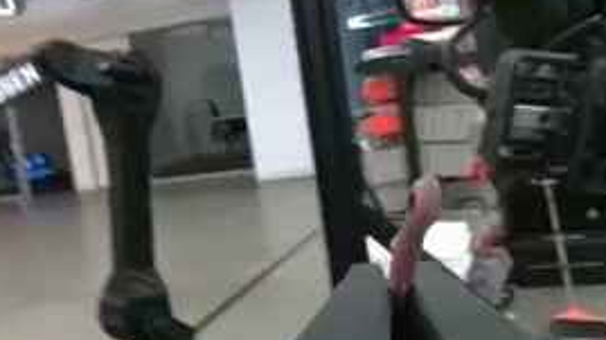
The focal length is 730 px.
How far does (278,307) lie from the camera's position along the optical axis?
343.0 cm

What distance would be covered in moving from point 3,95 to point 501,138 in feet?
1.77

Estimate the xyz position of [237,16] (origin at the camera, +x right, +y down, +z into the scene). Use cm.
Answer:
(-45.9, -108.8, 517.2)

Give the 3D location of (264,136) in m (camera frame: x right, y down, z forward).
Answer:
(-0.272, -0.246, 5.291)

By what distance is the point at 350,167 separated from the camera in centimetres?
69.1

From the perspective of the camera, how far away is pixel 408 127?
2.56m

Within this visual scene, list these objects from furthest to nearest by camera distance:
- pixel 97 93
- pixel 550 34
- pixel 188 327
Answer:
pixel 188 327
pixel 97 93
pixel 550 34

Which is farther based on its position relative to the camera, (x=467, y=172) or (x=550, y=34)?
(x=467, y=172)

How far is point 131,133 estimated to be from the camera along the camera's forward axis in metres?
0.75

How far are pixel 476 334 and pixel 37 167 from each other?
18.328ft

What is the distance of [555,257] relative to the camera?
3.33 m

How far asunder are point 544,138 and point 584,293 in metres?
3.10

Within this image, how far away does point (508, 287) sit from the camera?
318.7cm

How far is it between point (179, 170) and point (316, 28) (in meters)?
4.85

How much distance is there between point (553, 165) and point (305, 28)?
38.9cm

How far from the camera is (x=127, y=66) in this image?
28.52 inches

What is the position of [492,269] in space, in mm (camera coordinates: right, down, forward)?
(764, 398, 2920)

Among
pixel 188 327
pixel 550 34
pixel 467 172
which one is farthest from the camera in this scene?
pixel 467 172

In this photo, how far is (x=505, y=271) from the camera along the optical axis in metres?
3.06

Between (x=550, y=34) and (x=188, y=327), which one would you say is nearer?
(x=550, y=34)

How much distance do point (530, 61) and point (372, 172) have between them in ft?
7.80

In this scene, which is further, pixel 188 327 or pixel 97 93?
pixel 188 327

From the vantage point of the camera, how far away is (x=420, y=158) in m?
2.60
